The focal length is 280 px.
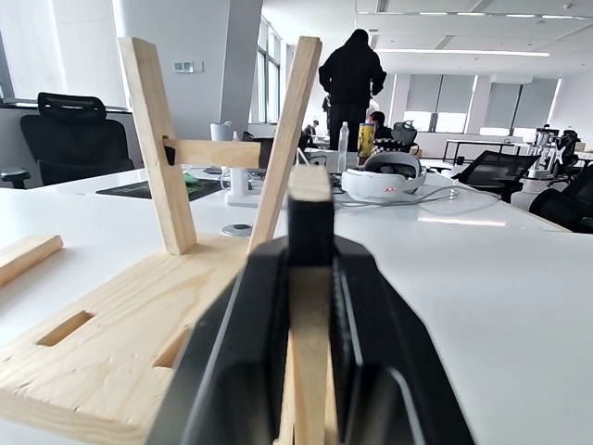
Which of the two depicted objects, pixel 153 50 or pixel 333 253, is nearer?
pixel 333 253

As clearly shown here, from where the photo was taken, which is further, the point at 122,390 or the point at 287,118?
the point at 287,118

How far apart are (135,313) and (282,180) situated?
16.1 centimetres

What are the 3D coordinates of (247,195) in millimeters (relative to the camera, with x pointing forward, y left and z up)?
(584, 113, 83)

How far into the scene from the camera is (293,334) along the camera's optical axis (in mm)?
89

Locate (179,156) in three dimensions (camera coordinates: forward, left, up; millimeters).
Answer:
(292, 128, 81)

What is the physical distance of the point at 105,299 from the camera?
0.751 ft

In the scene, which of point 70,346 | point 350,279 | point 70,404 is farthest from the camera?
point 70,346

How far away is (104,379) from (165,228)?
16.0 cm

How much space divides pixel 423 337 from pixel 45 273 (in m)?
0.353

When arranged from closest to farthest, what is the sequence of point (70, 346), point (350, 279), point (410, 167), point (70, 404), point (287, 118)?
point (350, 279) < point (70, 404) < point (70, 346) < point (287, 118) < point (410, 167)

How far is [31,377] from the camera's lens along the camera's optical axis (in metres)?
0.163

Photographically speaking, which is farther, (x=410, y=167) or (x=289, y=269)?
(x=410, y=167)

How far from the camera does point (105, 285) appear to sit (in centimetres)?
25.2

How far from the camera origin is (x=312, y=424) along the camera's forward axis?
0.342 feet

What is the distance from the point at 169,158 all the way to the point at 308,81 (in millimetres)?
158

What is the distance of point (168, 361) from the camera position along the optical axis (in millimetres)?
178

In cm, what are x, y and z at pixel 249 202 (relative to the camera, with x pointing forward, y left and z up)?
(53.6, 10.0, 6.2)

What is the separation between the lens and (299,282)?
0.268 ft

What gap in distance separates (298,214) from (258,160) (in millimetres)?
218

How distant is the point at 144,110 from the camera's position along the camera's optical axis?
269mm

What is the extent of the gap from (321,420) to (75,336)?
18.4cm

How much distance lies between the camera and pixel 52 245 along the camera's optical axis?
1.085 feet
